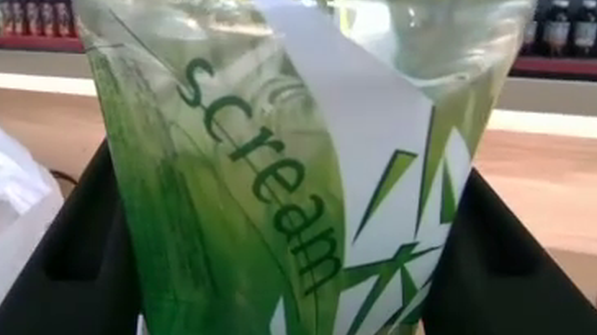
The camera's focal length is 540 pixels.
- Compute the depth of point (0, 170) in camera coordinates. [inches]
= 19.0
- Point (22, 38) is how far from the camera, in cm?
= 204.6
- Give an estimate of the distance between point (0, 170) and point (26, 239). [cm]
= 12.1
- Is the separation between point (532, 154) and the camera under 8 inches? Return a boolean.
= False
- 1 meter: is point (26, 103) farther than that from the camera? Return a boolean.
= False
